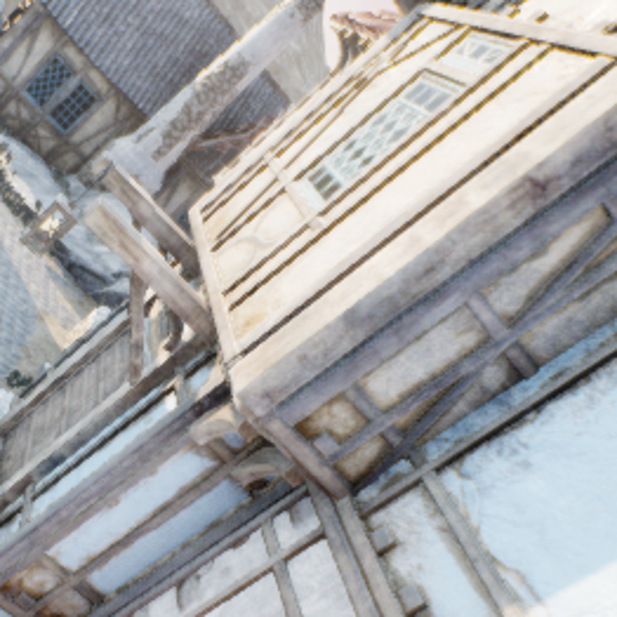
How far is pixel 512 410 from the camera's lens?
510 centimetres

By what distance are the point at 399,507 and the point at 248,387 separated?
1261mm

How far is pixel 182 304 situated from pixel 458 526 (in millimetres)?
2581

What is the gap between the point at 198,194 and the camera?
2066 centimetres

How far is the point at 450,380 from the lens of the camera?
512cm

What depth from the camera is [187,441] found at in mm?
5598

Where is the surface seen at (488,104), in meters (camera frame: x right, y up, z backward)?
(1.12, 1.34, -5.63)

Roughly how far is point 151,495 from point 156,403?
0.75 meters

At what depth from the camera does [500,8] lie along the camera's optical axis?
729cm

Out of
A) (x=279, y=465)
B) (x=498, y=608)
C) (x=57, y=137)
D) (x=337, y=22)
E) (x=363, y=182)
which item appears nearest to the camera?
(x=498, y=608)

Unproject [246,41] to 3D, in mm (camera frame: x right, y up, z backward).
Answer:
(-1676, 6397, -18989)

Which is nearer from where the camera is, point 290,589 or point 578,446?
point 578,446

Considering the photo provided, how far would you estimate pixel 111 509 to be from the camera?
18.9ft

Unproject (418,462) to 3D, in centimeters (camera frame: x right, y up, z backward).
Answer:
(68, -104, -523)

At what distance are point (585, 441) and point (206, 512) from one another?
2789 millimetres

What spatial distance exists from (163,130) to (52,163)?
131 inches

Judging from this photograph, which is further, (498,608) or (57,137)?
(57,137)

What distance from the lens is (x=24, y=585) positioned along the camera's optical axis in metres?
5.91

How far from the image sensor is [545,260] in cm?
494

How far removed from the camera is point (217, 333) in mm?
5622

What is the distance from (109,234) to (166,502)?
2.17m

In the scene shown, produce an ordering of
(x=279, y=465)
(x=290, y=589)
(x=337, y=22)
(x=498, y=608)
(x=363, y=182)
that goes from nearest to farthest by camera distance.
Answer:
1. (x=498, y=608)
2. (x=290, y=589)
3. (x=279, y=465)
4. (x=363, y=182)
5. (x=337, y=22)

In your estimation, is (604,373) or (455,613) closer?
(455,613)
